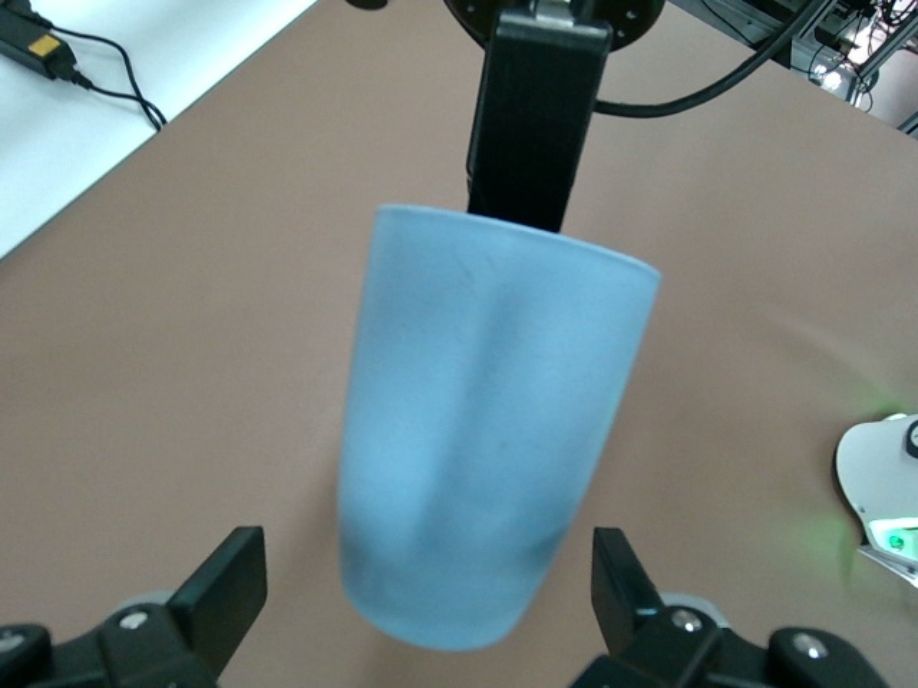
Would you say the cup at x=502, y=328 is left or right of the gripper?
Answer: Right.
